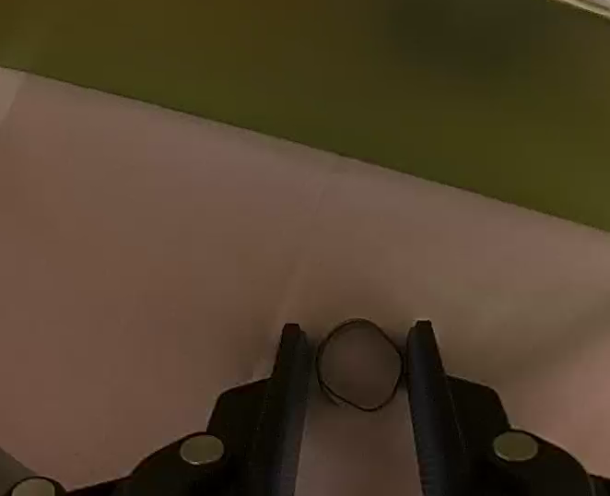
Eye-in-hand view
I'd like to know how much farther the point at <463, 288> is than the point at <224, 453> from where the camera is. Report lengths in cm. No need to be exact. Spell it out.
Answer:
five centimetres
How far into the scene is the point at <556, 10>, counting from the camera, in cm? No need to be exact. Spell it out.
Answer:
seven centimetres
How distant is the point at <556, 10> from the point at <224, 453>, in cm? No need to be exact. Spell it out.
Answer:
eight centimetres
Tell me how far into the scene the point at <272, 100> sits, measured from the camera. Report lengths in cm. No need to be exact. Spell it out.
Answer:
twelve centimetres
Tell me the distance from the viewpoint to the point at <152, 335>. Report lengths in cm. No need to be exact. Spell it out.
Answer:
thirteen centimetres
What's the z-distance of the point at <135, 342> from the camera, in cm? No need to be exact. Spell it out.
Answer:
thirteen centimetres
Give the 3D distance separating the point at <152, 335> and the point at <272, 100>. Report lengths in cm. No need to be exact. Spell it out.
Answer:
six centimetres
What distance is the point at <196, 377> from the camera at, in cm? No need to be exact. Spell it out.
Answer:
thirteen centimetres
